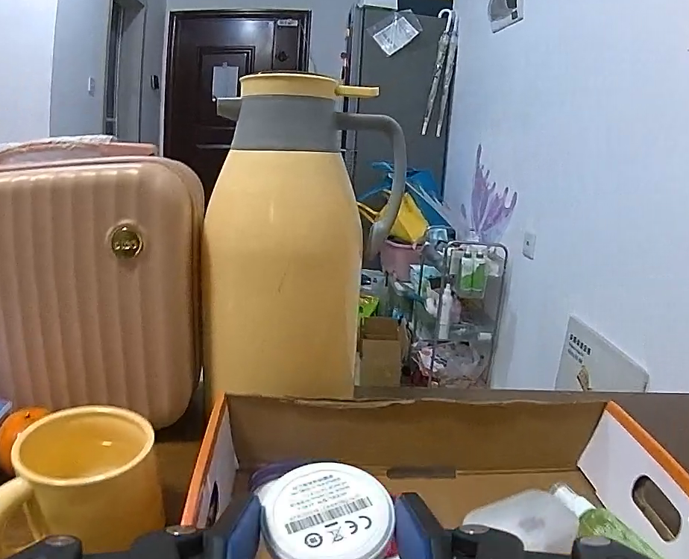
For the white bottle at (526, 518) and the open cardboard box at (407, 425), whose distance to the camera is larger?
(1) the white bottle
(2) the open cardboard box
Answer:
(2) the open cardboard box
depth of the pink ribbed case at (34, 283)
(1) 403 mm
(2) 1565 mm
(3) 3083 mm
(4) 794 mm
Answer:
(1) 403 mm
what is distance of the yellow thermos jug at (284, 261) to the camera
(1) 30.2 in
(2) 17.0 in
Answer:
(2) 17.0 in
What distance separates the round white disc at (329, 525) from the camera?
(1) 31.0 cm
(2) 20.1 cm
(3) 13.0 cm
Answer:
(3) 13.0 cm
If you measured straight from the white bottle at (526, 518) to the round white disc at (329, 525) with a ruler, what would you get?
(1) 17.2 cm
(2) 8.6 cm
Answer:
(1) 17.2 cm
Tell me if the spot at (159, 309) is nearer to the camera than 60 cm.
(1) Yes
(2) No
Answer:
(1) Yes
